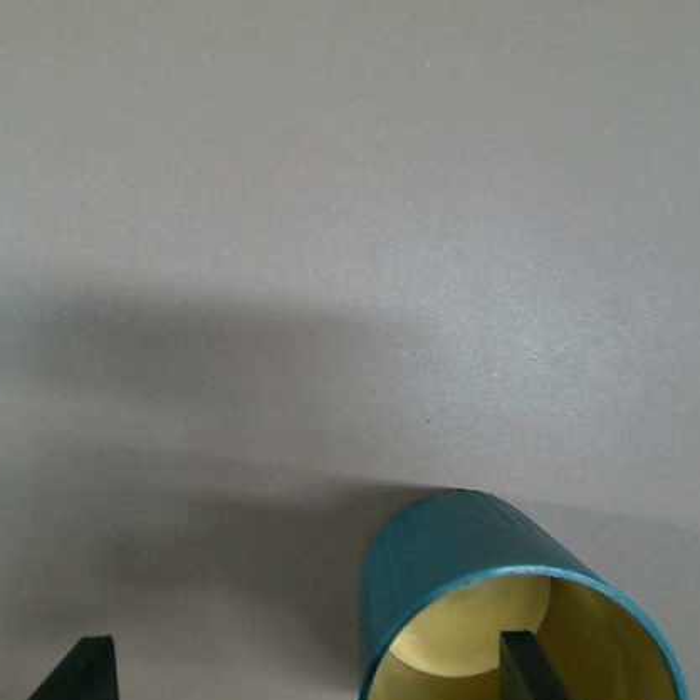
Q1. Where in the image do you see the cup, and how far from the camera (in centimetres)?
A1. (469, 578), 16.3 centimeters

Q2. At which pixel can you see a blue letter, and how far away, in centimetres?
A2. Not in this picture.

